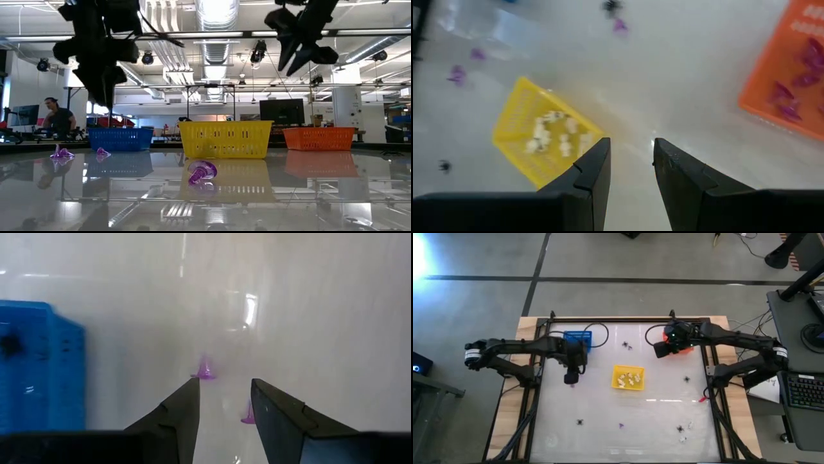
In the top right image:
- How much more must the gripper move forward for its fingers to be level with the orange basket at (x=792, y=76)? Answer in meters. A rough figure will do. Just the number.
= 0.13
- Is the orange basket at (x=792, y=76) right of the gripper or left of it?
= right
